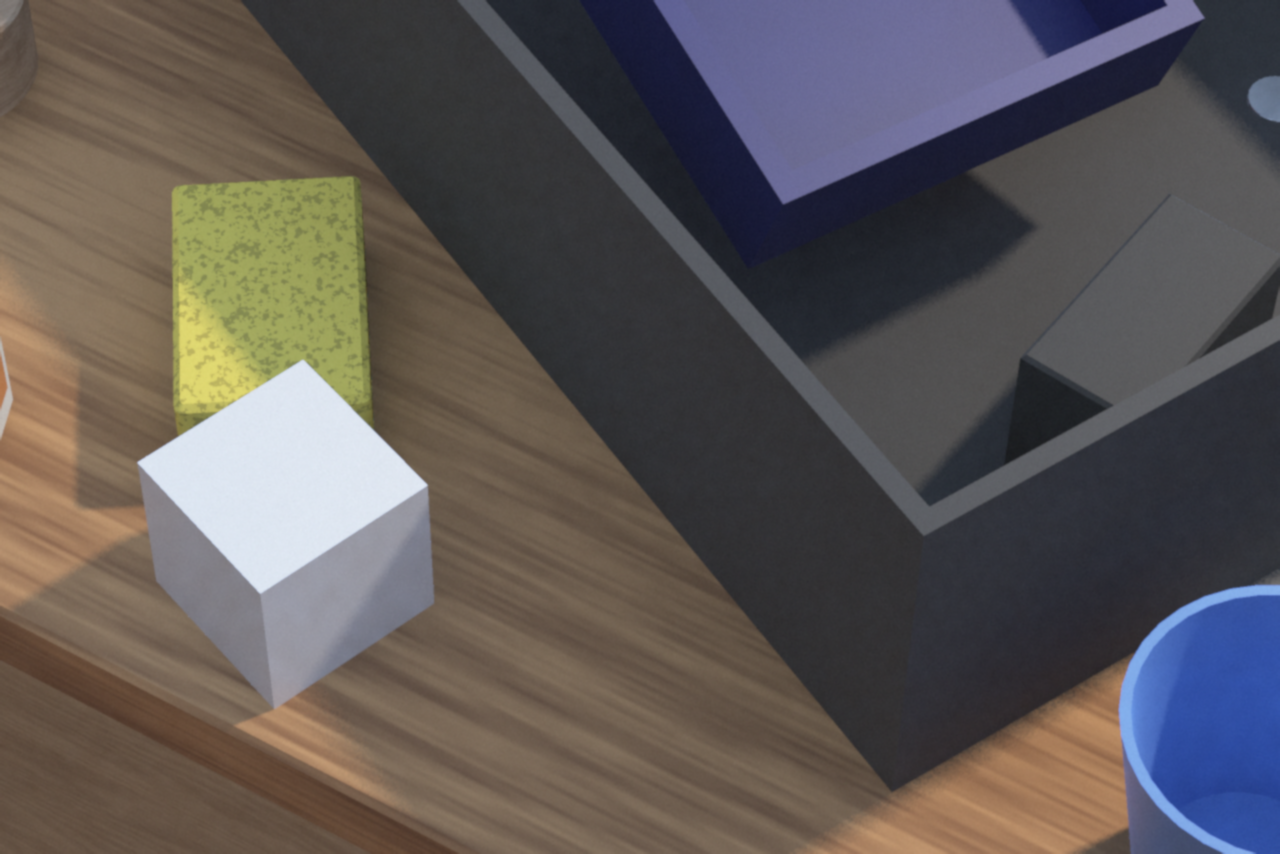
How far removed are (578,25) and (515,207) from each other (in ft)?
0.46

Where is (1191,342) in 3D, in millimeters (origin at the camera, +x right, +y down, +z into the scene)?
(153, -23, 1029)

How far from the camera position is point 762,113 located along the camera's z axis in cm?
106.3

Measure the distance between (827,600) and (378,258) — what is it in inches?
8.33

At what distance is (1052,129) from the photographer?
42.62 inches

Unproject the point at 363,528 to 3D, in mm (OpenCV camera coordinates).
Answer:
(-74, 27, 999)

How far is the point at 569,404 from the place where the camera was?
1.09 m

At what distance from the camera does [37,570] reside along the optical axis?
1.06 m

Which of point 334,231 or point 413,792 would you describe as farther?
point 334,231

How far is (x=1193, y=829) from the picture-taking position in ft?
3.01

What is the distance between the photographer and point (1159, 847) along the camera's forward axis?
93.9cm

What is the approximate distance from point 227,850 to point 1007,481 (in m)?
0.83

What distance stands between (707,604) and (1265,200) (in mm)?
229

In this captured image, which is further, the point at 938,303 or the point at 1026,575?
the point at 938,303

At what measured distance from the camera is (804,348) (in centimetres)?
110.4

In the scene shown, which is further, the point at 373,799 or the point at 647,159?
the point at 647,159

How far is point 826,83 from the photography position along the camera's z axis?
3.516ft
